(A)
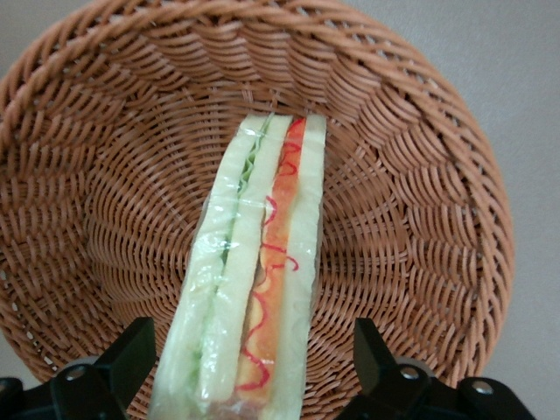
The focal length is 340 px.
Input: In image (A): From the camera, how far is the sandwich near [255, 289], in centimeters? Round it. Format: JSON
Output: {"estimate_cm": 13}
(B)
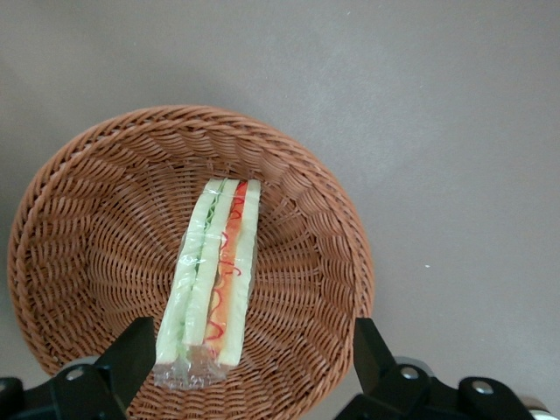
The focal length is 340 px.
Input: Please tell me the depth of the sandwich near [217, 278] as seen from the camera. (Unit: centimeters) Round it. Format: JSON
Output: {"estimate_cm": 22}
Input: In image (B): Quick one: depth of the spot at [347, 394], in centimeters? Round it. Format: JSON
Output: {"estimate_cm": 35}
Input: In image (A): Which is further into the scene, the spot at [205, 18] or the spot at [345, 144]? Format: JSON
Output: {"estimate": "spot at [345, 144]"}
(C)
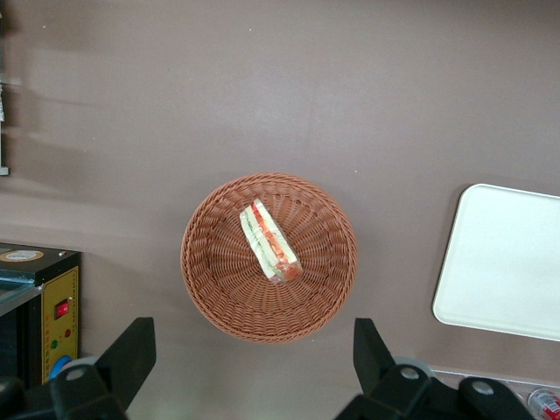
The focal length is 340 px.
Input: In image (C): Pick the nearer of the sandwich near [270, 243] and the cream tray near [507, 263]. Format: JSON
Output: {"estimate": "sandwich"}
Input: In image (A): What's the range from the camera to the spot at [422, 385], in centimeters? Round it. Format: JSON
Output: {"estimate_cm": 10}
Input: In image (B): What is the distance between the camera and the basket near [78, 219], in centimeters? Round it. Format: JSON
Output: {"estimate_cm": 29}
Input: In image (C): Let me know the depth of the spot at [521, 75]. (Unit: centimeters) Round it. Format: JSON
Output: {"estimate_cm": 56}
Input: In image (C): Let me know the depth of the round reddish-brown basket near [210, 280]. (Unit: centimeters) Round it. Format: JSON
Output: {"estimate_cm": 60}
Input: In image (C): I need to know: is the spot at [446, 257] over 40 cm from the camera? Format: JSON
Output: {"estimate": true}
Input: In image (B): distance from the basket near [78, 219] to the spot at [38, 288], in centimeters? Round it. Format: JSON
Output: {"estimate_cm": 6}
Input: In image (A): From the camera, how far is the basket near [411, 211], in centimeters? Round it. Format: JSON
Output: {"estimate_cm": 19}
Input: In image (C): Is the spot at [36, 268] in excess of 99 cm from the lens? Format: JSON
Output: {"estimate": false}
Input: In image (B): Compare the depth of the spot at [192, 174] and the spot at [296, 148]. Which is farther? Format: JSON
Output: {"estimate": "spot at [192, 174]"}
